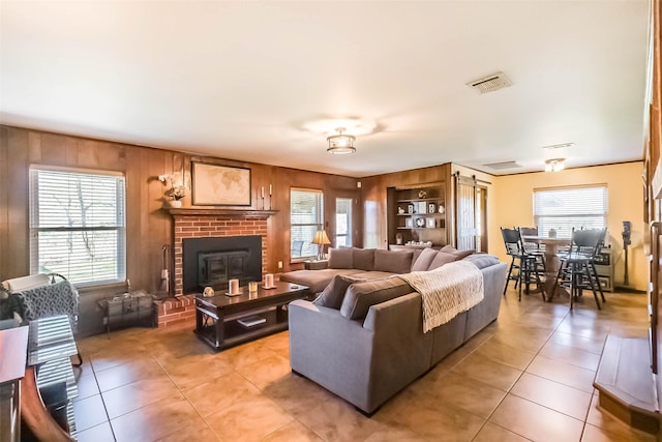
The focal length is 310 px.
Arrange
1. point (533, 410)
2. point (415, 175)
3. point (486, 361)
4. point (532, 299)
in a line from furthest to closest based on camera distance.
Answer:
point (415, 175)
point (532, 299)
point (486, 361)
point (533, 410)

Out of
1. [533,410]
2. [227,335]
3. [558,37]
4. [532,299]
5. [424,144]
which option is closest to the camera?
[558,37]

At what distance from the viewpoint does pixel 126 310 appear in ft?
11.9

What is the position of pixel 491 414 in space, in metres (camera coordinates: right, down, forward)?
(1.07, 1.29, 2.04)

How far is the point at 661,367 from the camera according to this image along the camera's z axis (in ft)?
5.12

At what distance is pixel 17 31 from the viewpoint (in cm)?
167

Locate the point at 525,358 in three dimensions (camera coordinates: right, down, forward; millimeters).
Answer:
(1818, 1282, 2852)

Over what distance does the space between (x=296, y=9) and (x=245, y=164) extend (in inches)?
153

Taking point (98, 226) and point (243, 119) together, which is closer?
point (243, 119)

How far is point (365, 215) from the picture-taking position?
7.19 meters

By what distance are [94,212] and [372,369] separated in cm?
380

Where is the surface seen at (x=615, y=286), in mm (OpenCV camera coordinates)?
(5146, 1177, 5523)

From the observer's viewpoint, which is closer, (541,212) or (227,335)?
(227,335)

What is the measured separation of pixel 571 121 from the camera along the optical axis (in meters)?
3.25

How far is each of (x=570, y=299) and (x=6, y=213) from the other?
284 inches

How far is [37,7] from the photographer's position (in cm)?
149

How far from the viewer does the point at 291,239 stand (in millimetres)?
5914

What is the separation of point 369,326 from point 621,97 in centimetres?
290

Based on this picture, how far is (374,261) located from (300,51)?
3.90m

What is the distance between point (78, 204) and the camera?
3656mm

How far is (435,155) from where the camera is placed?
16.2 feet

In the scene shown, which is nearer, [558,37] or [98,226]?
[558,37]

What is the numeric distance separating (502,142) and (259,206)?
385cm
